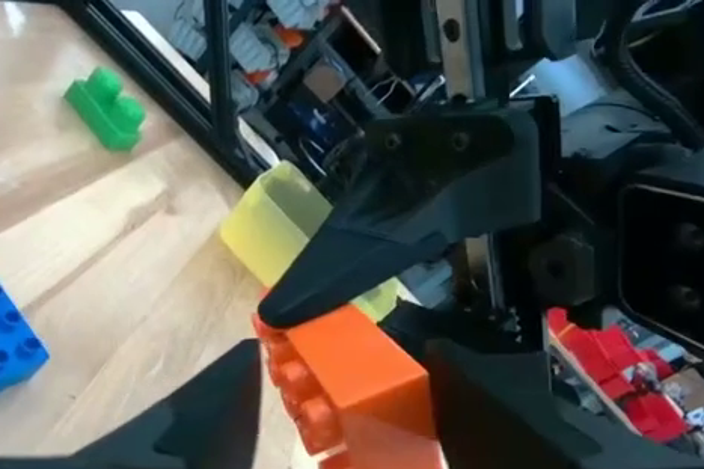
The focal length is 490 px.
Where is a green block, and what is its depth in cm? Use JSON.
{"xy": [109, 112], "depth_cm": 40.8}
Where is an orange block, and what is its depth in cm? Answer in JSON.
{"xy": [350, 382], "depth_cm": 10.0}
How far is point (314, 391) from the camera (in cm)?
10.8
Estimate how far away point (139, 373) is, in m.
0.28
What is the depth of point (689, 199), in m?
0.13
